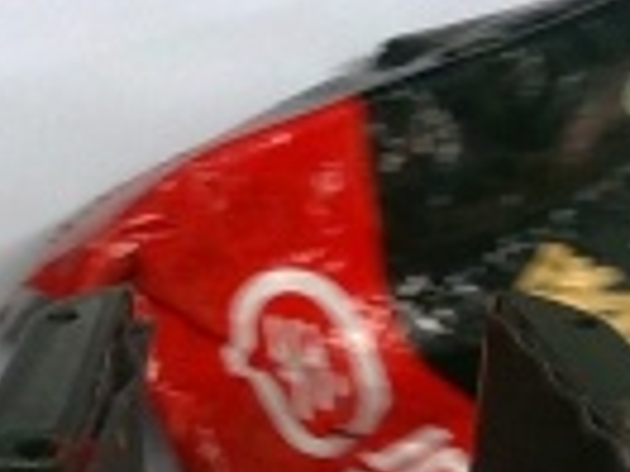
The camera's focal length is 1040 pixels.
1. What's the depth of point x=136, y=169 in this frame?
16.4 cm, roughly.
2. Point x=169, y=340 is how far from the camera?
I'd estimate 10.6 cm.
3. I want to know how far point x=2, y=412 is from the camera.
Depth: 7.6 cm.
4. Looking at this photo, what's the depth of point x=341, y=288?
Somewhere near 12.4 cm.
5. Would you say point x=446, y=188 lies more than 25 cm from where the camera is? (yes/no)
No.
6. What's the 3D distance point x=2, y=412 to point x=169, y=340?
3.1 cm or so.
